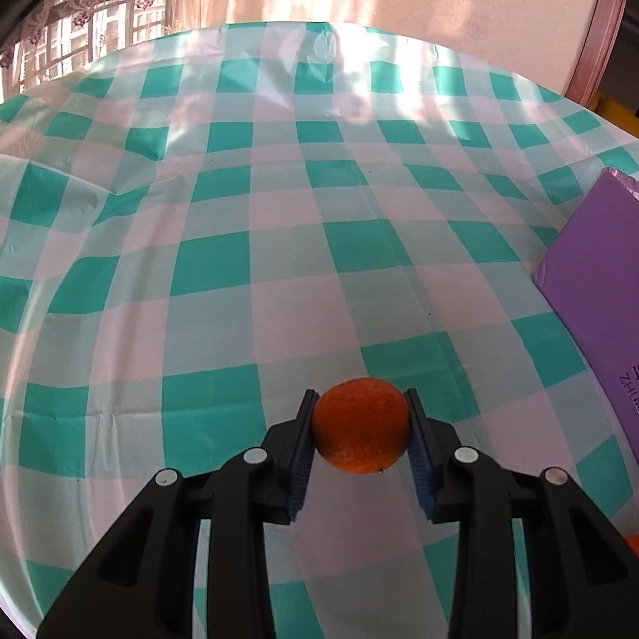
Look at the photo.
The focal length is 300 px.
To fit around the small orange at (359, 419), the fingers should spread 33 millimeters.
